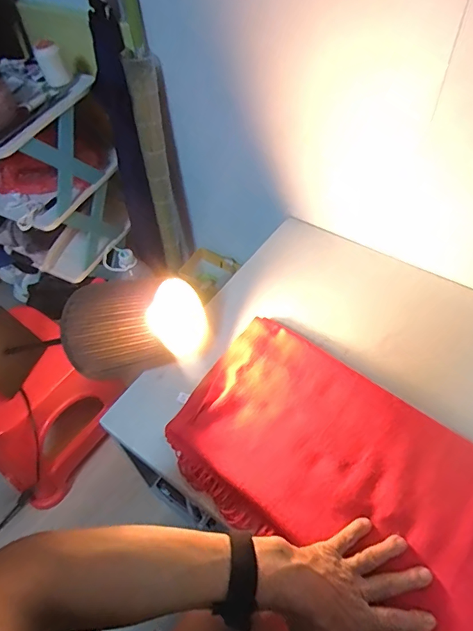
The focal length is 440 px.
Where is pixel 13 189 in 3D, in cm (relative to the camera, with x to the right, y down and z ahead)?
(-41.7, -23.5, 79.7)

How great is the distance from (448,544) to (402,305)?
342 mm

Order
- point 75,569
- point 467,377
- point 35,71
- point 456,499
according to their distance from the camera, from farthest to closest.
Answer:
point 35,71 > point 467,377 > point 456,499 > point 75,569

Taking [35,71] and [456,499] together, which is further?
[35,71]

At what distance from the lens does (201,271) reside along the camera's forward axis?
1.013 metres

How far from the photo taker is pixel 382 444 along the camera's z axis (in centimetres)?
54.8

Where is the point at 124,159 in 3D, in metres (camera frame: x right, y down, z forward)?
(-0.224, -0.310, 0.852)

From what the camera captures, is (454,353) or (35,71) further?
(35,71)

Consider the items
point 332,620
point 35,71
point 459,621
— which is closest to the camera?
point 332,620

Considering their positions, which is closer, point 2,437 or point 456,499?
point 456,499

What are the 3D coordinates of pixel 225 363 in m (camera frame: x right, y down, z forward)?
(-0.017, 0.066, 0.620)

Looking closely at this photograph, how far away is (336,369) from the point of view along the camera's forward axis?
602mm

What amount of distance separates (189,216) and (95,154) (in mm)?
255

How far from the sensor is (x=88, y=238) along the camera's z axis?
0.875 m

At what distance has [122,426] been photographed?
595mm

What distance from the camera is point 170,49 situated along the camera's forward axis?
0.738m

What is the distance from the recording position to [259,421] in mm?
574

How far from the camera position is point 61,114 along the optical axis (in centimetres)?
71.9

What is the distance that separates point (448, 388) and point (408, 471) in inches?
6.21

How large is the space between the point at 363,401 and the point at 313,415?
0.067 metres

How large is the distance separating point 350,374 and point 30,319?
64.7 cm

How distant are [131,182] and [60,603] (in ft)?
2.502

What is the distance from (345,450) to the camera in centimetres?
54.8
